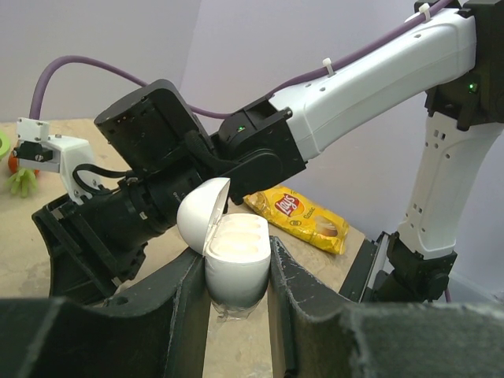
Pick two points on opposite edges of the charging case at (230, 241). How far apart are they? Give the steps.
True size ≈ 5.2 cm
Opposite edges: (202, 184), (259, 300)
Size in pixels = √((259 − 202)² + (300 − 184)²) = 129 px
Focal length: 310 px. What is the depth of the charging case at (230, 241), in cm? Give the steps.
Distance from the camera = focal length × true size / size in pixels = 310 × 5.2 / 129 = 12.5 cm
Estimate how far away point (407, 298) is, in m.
0.468
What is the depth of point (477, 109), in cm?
29.8
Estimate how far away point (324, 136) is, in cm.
27.6
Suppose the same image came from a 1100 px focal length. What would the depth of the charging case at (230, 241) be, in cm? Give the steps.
Distance from the camera = focal length × true size / size in pixels = 1100 × 5.2 / 129 = 44.3 cm
